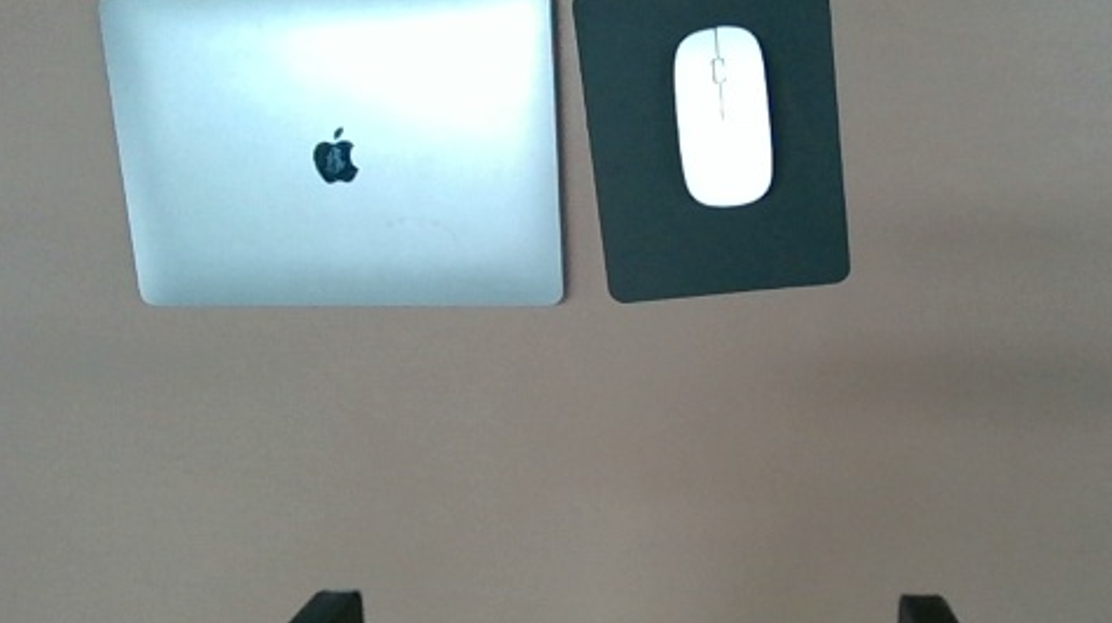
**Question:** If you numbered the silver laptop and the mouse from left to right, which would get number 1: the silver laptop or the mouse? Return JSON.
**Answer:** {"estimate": "the silver laptop"}

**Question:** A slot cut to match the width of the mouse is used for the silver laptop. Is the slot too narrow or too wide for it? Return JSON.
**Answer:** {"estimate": "too narrow"}

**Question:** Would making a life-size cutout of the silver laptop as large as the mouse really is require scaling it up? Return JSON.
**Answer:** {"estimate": "no"}

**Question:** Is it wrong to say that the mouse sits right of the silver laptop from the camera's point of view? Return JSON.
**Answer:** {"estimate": "no"}

